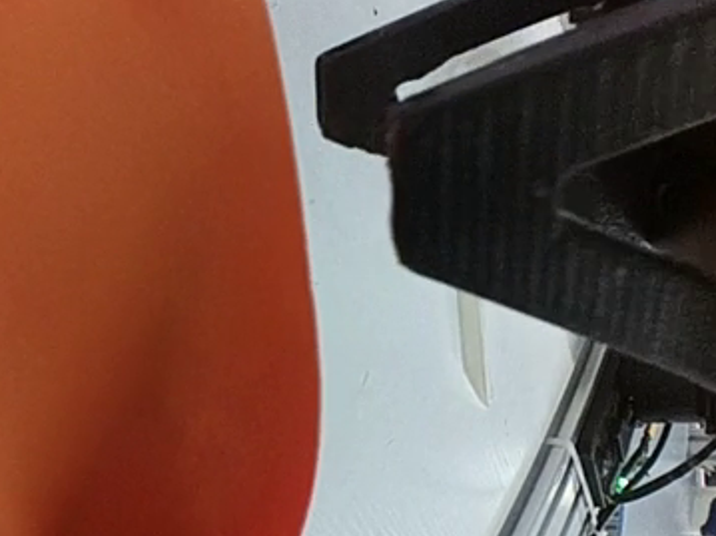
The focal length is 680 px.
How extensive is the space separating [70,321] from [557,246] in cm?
14.4

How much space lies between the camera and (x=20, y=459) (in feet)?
0.50

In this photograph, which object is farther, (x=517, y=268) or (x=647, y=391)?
(x=647, y=391)

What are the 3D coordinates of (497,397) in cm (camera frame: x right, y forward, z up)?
(7.7, 36.0, -6.9)

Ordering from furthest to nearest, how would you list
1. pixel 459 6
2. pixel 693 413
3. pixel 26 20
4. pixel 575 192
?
pixel 693 413 > pixel 26 20 > pixel 459 6 > pixel 575 192

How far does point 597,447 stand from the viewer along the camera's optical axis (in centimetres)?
42.6

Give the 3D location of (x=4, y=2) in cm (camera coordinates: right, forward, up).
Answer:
(-9.5, 15.9, 7.5)

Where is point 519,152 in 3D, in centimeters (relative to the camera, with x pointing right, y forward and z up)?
(1.5, 5.9, 1.0)

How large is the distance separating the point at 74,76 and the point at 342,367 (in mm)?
146

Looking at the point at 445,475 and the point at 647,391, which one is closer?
the point at 445,475

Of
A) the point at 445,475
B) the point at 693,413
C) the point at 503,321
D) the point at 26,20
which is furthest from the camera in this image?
the point at 693,413

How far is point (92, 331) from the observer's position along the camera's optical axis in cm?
17.3

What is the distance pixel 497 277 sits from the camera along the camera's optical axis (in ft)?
0.21

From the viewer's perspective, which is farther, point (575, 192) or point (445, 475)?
point (445, 475)

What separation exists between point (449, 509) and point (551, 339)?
0.491 ft

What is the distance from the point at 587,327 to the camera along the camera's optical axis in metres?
0.07

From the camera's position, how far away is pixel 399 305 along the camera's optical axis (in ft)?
0.97

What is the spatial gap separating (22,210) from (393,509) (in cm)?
19.9

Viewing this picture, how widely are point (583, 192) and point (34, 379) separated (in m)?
0.15

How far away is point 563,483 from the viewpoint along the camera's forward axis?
15.84 inches

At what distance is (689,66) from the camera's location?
0.05 metres

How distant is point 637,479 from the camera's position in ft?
1.48

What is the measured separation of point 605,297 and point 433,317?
252 millimetres
